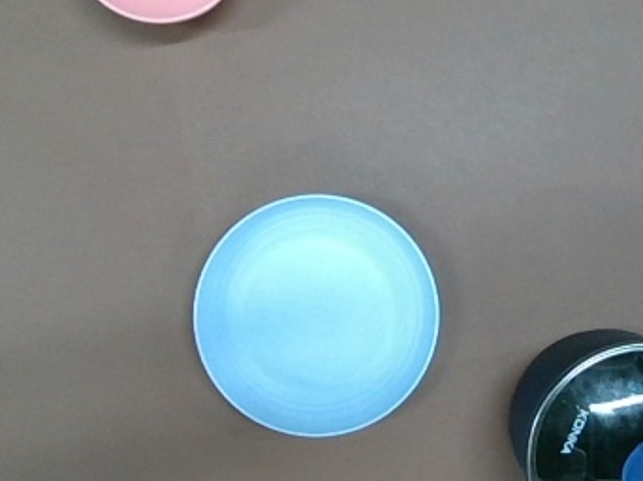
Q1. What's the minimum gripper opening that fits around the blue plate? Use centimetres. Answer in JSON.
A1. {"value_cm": 20.1}

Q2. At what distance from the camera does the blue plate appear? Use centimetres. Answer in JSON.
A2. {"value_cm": 61.0}

